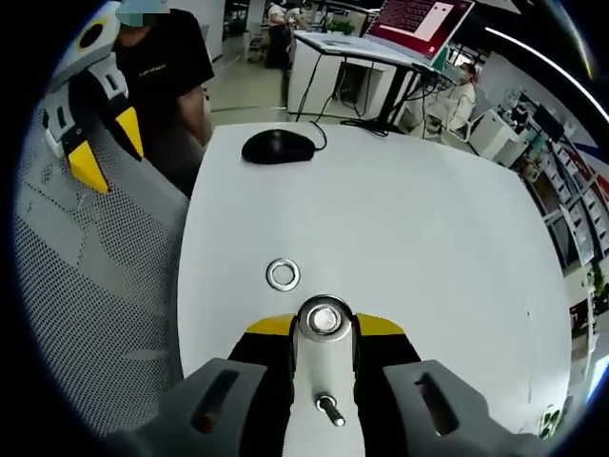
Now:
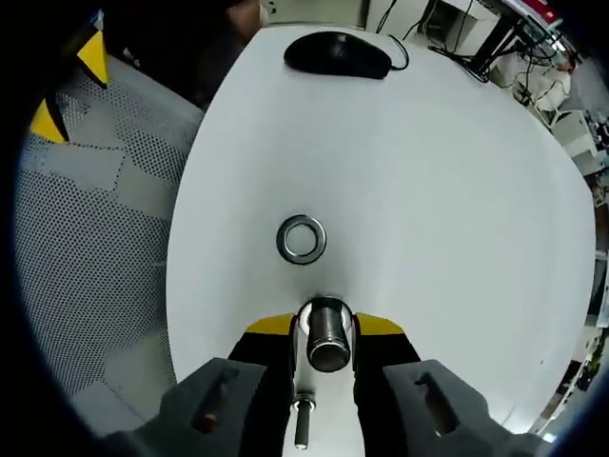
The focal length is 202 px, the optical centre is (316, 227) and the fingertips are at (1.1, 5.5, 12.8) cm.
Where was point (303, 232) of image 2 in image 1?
[284, 270]
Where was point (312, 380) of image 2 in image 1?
[312, 381]
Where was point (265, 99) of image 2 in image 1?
[235, 187]
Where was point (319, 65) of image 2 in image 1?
[266, 157]
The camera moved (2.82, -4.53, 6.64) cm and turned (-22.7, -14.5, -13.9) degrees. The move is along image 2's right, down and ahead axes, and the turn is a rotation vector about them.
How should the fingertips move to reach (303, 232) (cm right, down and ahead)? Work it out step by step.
Same point in image 1: (284, 270)
Lens distortion: small
With the camera's turn undone = (284, 270) rotated by (22.7, 14.5, 13.9) degrees = (336, 187)
Disparity in y = 187 − 232 = -45 px
Pixels from centre = 187 − 227 = -40 px
Depth = (focal length × move down − pixels from centre × move ahead) ÷ disparity = (202 × (-4.53) − (-40) × 6.64) ÷ (-45) = (-915.06 − (-265.6)) ÷ (-45) = -649.46 ÷ (-45) = 14.4 cm
Right of the camera = (x − centre x) × depth ÷ focal length = (303 − 316) × 14.4 ÷ 202 = -0.9 cm
Down from the camera = (y − centre y) × depth ÷ focal length = (232 − 227) × 14.4 ÷ 202 = 0.4 cm
From the fingertips = (right, down, depth) − fingertips = (-0.9, 0.4, 14.4) − (1.1, 5.5, 12.8) = (-2.0, -5.1, 1.6) cm
Between the fingers? no
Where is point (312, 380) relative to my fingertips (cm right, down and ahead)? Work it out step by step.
Same point in image 1: (312, 381)
Lens distortion: noticeable, but triangulation still works here
With the camera's turn undone = (312, 381) rotated by (22.7, 14.5, 13.9) degrees = (338, 282)
Disparity in y = 282 − 380 = -98 px
Pixels from centre = 282 − 227 = 55 px
Depth = (focal length × move down − pixels from centre × move ahead) ÷ disparity = (202 × (-4.53) − 55 × 6.64) ÷ (-98) = (-915.06 − 365.2) ÷ (-98) = -1280.26 ÷ (-98) = 13.1 cm
Right of the camera ≈ -0.3 cm
Down from the camera ≈ 12.7 cm
From the fingertips = (right, down, depth) − fingertips = (-0.3, 12.7, 13.1) − (1.1, 5.5, 12.8) = (-1.4, 7.2, 0.3) cm
Between the fingers? no
